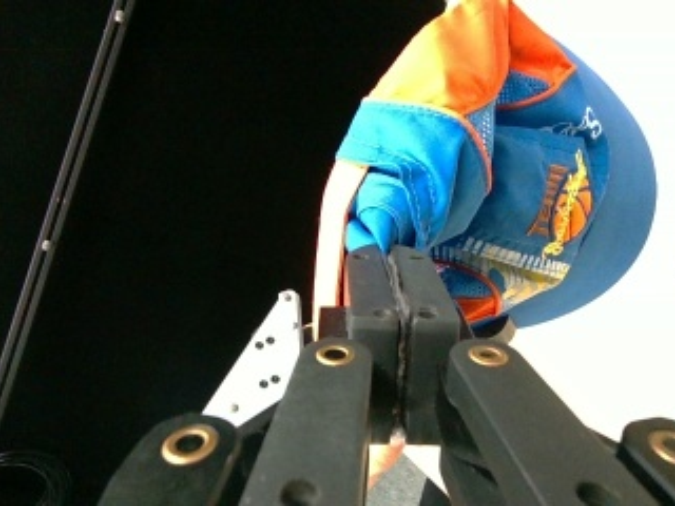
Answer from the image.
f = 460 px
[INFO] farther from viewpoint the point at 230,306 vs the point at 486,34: the point at 230,306
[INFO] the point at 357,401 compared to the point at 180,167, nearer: the point at 357,401
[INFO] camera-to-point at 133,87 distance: 1.11 m
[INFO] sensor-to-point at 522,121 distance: 0.20 m
